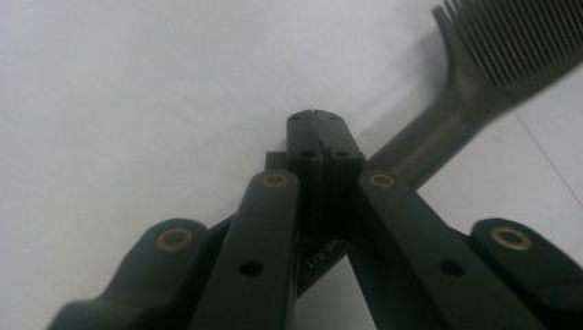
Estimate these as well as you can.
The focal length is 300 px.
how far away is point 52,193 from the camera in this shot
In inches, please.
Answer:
about 4.0 inches
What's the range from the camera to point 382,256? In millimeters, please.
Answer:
about 67 millimeters
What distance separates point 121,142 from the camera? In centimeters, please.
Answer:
about 10.5 centimeters
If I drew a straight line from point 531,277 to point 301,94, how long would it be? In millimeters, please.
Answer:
about 83 millimeters
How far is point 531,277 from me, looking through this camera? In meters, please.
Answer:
about 0.054 meters
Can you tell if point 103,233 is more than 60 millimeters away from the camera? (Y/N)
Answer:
Y
